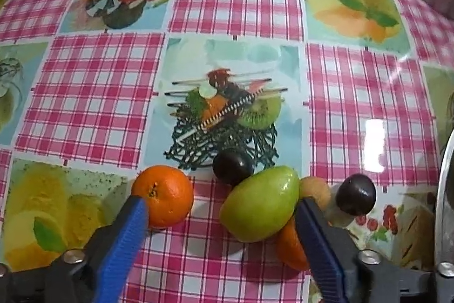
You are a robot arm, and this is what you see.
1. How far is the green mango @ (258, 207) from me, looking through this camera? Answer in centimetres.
roughly 15.3 cm
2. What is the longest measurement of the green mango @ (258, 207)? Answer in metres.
roughly 0.052 m
